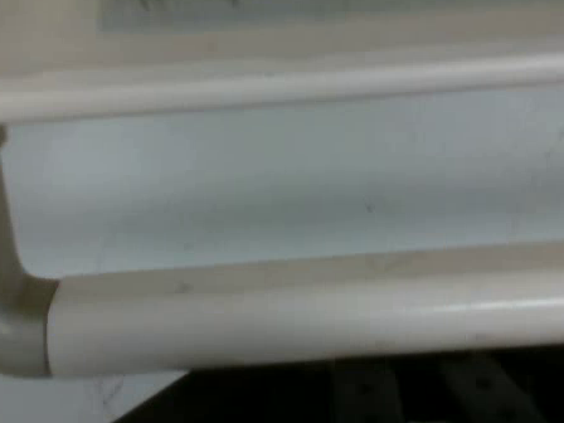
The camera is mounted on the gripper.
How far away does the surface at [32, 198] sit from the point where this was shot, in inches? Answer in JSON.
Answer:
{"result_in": 12.6}
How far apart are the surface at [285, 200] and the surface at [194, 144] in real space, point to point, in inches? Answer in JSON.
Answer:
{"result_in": 1.9}
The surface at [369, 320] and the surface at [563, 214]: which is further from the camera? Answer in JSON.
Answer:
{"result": "surface at [563, 214]"}
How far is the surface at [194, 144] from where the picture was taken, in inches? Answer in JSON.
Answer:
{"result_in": 12.9}
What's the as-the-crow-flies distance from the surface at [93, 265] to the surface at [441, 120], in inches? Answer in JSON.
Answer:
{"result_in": 6.3}
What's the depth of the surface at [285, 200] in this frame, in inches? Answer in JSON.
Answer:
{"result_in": 12.5}
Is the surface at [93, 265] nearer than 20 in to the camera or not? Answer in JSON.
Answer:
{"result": true}
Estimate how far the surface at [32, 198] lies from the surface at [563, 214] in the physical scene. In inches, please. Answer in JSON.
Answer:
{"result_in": 8.6}
